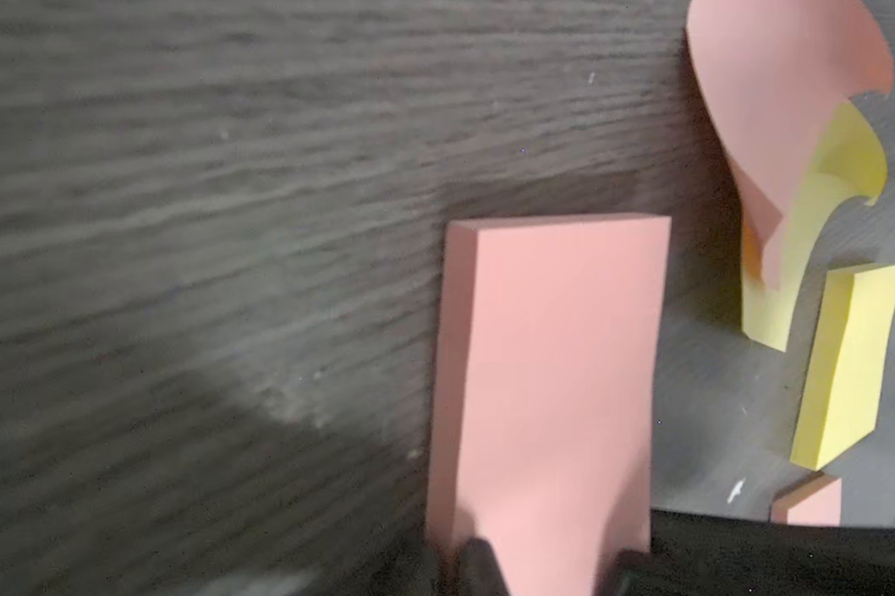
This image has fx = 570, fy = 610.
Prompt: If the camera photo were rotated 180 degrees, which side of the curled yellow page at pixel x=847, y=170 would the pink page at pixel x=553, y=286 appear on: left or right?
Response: right

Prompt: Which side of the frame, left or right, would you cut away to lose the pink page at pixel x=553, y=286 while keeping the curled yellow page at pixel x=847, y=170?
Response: left

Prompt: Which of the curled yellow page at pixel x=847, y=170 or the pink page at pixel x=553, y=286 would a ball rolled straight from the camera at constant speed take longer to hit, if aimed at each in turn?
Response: the curled yellow page

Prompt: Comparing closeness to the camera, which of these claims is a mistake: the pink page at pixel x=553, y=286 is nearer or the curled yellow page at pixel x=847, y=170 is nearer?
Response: the curled yellow page is nearer

